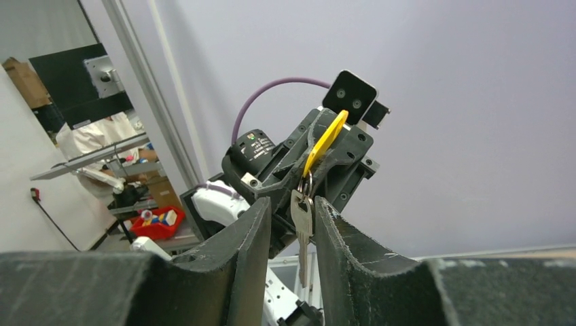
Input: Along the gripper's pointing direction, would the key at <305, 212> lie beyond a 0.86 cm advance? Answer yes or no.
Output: yes
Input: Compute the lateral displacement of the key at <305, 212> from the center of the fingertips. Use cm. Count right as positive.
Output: 0.9
